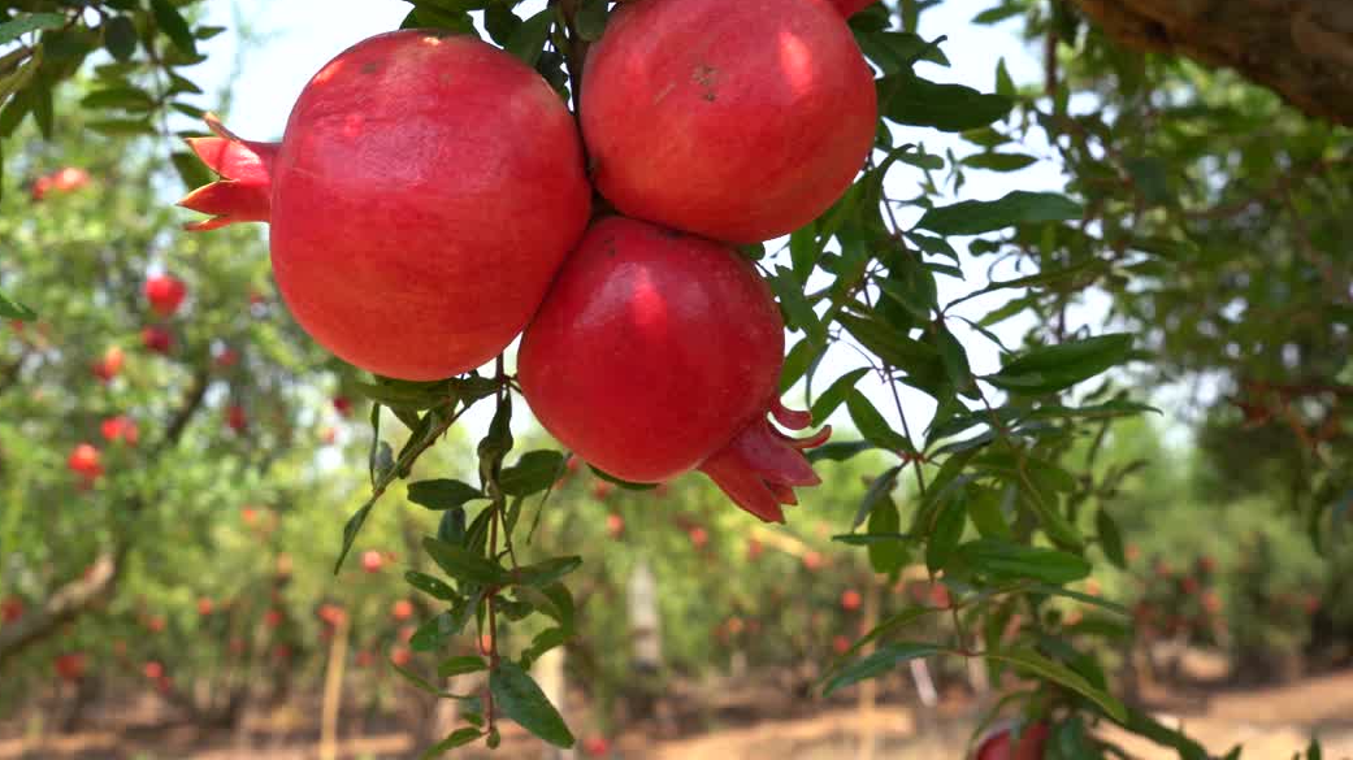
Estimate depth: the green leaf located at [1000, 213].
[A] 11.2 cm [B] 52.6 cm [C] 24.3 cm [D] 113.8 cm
[B]
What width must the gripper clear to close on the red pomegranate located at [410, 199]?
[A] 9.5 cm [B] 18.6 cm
[A]
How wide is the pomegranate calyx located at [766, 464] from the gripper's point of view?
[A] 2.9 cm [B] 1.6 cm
[A]
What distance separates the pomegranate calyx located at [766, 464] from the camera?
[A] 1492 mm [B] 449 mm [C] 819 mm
[B]
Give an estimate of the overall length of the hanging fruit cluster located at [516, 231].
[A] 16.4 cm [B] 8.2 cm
[A]
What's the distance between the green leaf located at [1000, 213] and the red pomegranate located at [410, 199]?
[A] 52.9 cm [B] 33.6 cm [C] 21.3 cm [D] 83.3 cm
[C]
